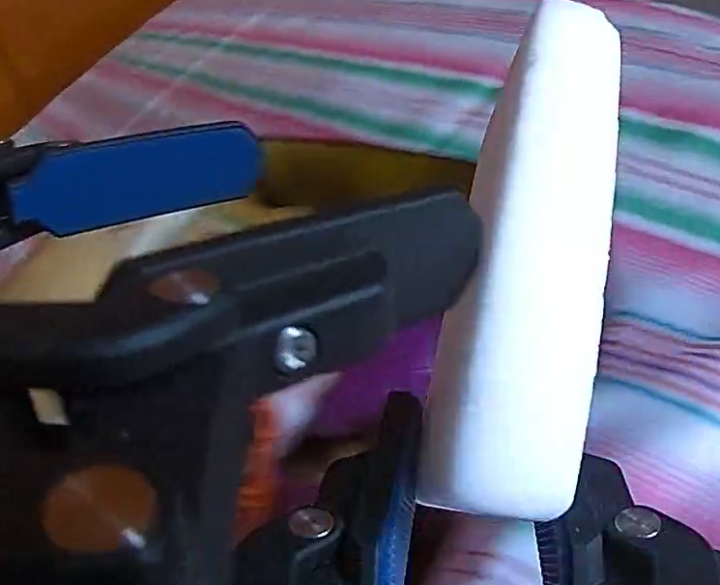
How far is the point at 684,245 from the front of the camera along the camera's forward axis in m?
0.21

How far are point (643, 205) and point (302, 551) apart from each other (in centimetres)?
21.3

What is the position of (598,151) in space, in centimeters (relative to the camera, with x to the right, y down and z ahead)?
(4.3, -2.5, 10.0)

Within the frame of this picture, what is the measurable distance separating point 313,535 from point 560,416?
4.0 cm

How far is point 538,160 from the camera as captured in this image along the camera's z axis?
0.322ft

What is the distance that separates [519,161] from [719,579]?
74 millimetres

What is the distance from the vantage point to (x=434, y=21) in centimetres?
39.3

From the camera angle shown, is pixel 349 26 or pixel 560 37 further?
pixel 349 26

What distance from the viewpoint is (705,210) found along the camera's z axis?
0.711 feet

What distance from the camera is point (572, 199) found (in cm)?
9.5

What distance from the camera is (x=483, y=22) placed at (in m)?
0.37

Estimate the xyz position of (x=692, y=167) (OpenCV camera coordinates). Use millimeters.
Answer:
(147, -54, 231)

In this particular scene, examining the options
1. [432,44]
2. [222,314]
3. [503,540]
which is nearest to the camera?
[222,314]

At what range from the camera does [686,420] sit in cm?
17.2

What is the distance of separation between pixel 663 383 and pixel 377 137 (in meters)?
0.21

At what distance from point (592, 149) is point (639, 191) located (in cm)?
15.8

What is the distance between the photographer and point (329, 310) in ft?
0.24

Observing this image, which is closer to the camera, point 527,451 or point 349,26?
point 527,451

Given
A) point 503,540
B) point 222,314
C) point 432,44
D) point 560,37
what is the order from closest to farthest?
point 222,314, point 560,37, point 503,540, point 432,44

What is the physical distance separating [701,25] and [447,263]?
31.7 centimetres

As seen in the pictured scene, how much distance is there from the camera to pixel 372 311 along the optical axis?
77 millimetres

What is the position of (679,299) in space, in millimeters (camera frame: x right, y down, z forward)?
(118, 4, 199)
